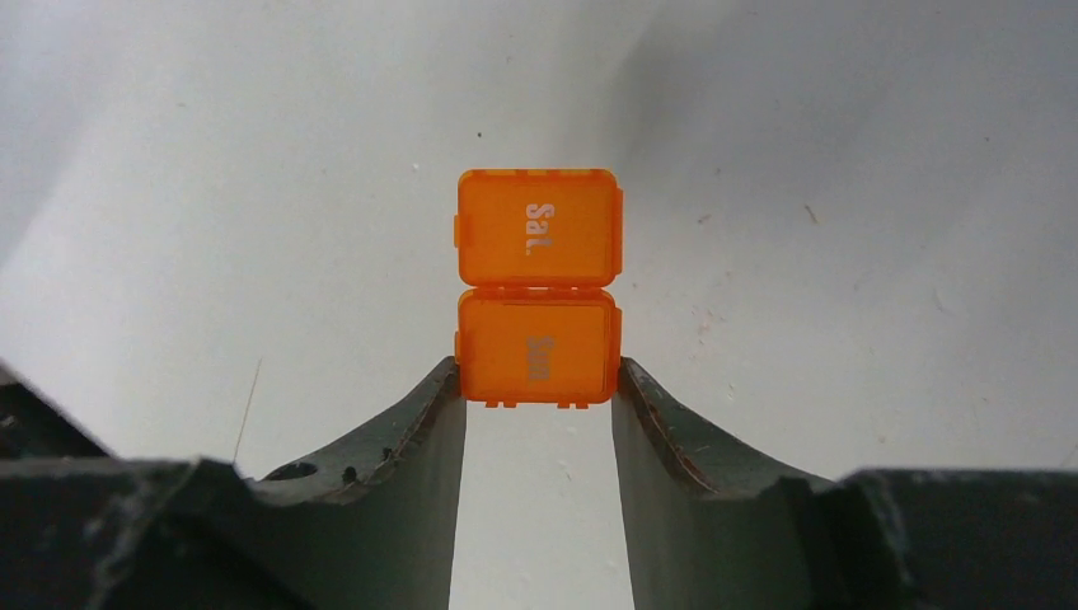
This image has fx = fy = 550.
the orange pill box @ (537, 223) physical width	1.1 inches
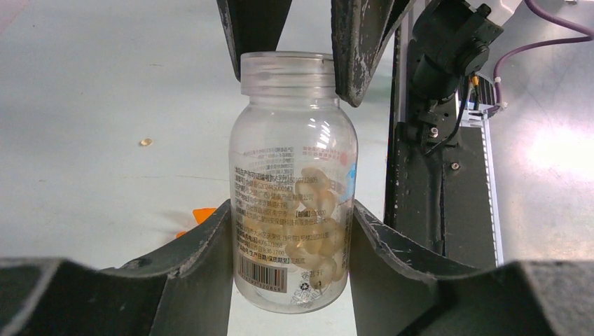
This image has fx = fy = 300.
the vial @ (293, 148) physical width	1.8 inches
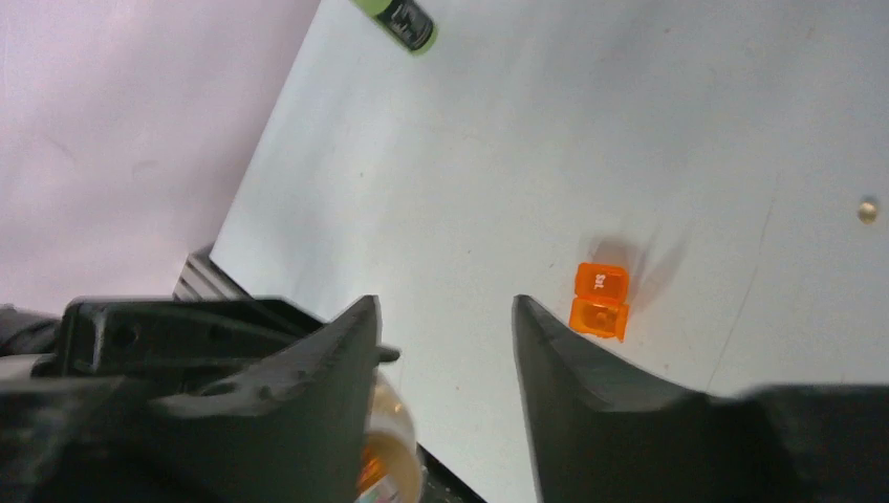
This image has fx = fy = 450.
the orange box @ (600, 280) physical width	1.6 inches
